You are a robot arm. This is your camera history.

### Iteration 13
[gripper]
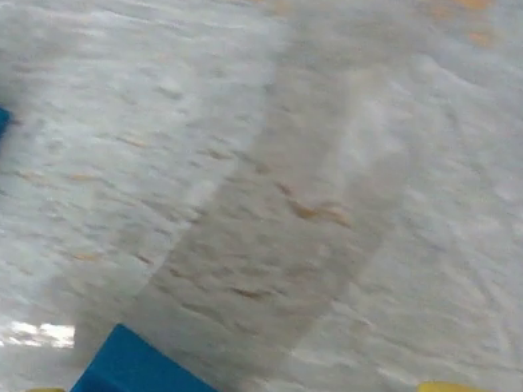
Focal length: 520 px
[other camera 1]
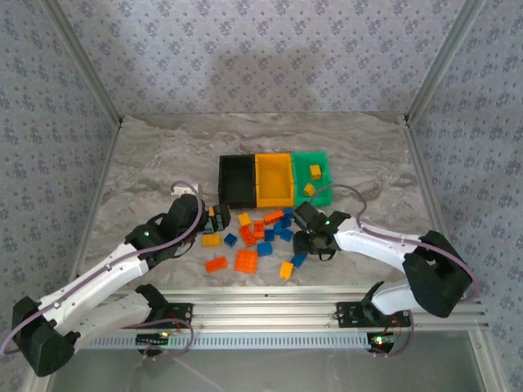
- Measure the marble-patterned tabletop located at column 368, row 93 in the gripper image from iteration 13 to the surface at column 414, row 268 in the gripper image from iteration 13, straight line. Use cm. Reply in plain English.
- The straight-line distance between the marble-patterned tabletop located at column 368, row 93 in the gripper image from iteration 13 and the surface at column 414, row 268 in the gripper image from iteration 13 is 3.6 cm.

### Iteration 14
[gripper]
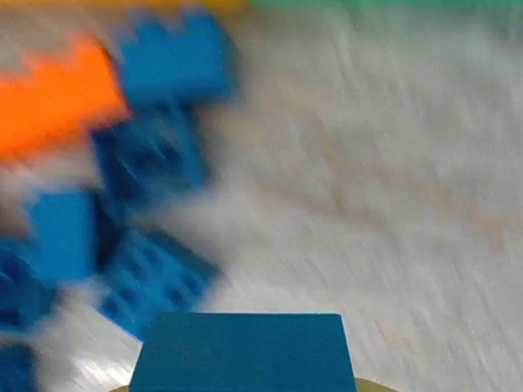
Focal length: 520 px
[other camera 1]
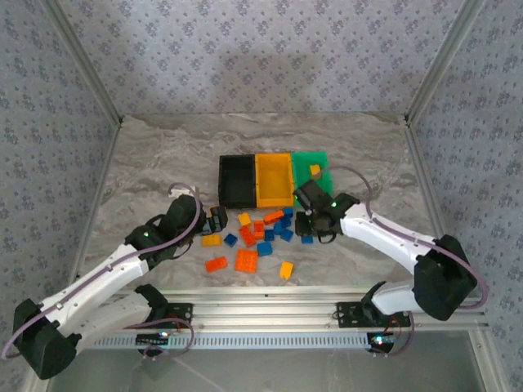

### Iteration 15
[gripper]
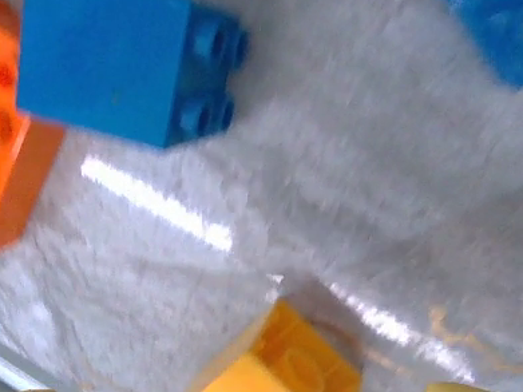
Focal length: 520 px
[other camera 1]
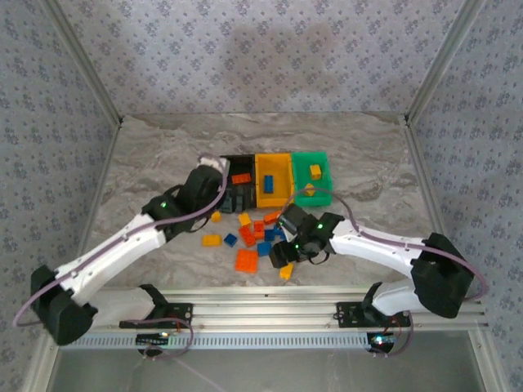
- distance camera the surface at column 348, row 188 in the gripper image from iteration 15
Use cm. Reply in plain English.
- From the lens, the surface at column 348, row 188 in the gripper image from iteration 15 is about 13.2 cm away.
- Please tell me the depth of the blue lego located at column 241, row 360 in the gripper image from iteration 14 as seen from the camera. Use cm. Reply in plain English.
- Seen from the camera, the blue lego located at column 241, row 360 in the gripper image from iteration 14 lies at a depth of 7.8 cm.
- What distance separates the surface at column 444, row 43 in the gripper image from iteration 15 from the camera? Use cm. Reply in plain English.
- From the lens, the surface at column 444, row 43 in the gripper image from iteration 15 is about 12.0 cm away.
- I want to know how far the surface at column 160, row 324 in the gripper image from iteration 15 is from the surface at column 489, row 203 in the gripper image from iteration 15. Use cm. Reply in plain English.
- A straight line from the surface at column 160, row 324 in the gripper image from iteration 15 to the surface at column 489, row 203 in the gripper image from iteration 15 would be 9.6 cm long.
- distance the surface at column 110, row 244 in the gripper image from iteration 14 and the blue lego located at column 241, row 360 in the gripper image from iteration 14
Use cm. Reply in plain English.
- The distance separating the surface at column 110, row 244 in the gripper image from iteration 14 and the blue lego located at column 241, row 360 in the gripper image from iteration 14 is roughly 10.6 cm.
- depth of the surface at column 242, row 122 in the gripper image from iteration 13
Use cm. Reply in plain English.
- The depth at the surface at column 242, row 122 in the gripper image from iteration 13 is 10.3 cm.
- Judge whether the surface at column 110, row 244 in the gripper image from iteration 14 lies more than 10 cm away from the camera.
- Yes.
